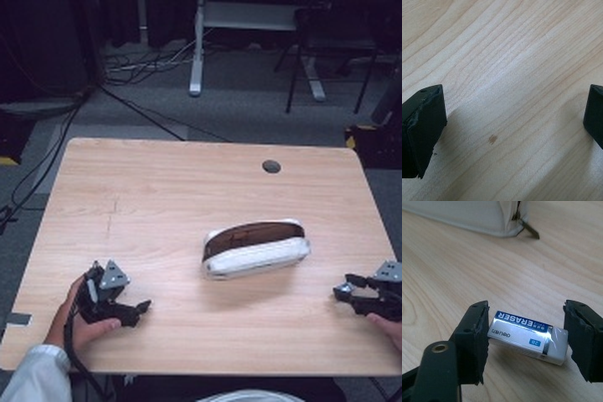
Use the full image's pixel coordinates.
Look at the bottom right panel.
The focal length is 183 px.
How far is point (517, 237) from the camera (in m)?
0.176
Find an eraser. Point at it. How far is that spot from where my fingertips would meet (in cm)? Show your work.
Where the fingertips would meet: pixel (526, 312), depth ~ 11.2 cm
Eraser: pixel (527, 336), depth ~ 8.4 cm
Ahead = object depth - fingertip depth = 8.4 - 11.2 = -2.8 cm
Right of the fingertips ~ -0.2 cm
Down from the fingertips ~ 1.0 cm
Total distance = sqrt(ahead**2 + right**2 + down**2) = sqrt((-2.8)**2 + (-0.2)**2 + 1.0**2) = 3.0 cm
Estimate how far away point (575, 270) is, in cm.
15.1
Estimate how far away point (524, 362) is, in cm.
11.1
